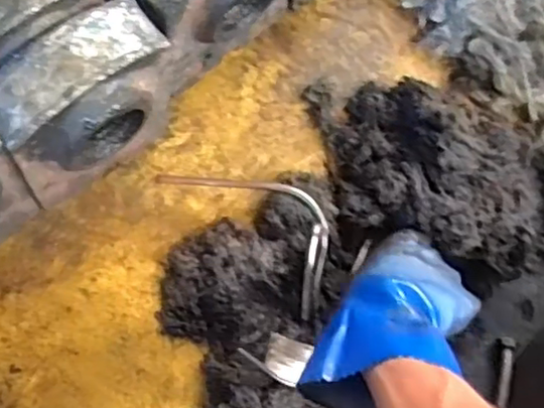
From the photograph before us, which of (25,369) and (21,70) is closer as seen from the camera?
(21,70)

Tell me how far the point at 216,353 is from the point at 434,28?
42.1cm

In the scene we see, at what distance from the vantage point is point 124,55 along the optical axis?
1.619ft

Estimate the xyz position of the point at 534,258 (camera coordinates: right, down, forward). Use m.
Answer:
(0.261, 0.055, 0.720)

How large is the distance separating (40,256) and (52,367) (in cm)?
10.9

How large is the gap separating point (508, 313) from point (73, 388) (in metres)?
0.438

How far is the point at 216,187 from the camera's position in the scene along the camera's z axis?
0.673 meters

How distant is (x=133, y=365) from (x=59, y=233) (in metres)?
0.150

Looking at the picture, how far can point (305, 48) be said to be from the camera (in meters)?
0.730

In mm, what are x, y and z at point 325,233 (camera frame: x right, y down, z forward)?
(48, 28, 638)

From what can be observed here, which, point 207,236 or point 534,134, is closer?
point 207,236

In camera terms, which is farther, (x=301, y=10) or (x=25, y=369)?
(x=301, y=10)

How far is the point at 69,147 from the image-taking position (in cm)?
50.4

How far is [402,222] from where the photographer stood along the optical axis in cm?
64.9

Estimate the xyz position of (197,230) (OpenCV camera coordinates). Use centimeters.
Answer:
(-7.7, 2.7, 65.2)

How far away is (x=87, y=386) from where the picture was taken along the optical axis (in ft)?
1.952

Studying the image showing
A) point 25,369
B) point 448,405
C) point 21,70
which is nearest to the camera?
point 448,405

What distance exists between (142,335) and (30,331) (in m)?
0.109

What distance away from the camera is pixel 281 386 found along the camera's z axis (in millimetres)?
601

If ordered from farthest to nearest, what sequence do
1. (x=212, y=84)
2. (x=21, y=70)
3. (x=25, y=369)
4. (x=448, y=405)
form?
(x=212, y=84), (x=25, y=369), (x=21, y=70), (x=448, y=405)

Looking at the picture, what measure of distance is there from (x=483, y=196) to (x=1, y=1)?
478 millimetres

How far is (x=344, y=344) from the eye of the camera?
0.521 meters

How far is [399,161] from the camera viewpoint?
0.672 meters
